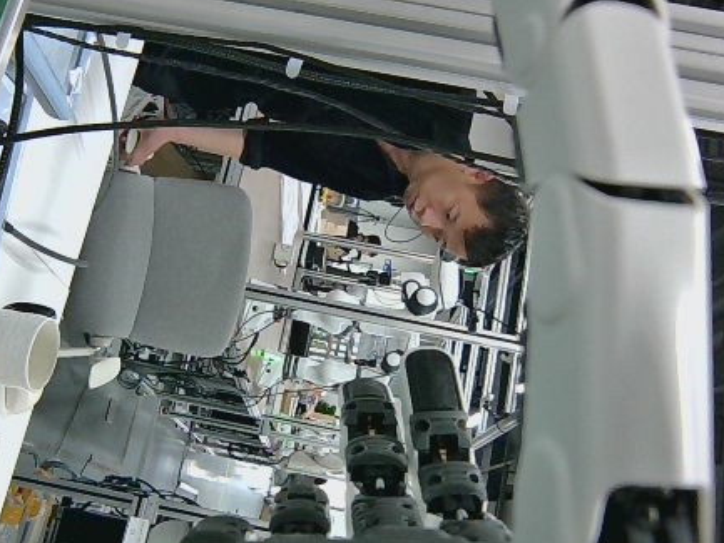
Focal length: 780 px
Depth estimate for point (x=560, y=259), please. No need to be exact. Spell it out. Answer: eight centimetres
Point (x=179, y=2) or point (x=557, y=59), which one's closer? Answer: point (x=557, y=59)
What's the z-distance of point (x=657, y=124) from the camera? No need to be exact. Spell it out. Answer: eight centimetres
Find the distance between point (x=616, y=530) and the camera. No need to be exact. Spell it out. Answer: seven centimetres
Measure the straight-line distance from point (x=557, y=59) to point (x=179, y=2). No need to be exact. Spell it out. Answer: forty-one centimetres
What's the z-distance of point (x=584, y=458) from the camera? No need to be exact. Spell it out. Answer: seven centimetres
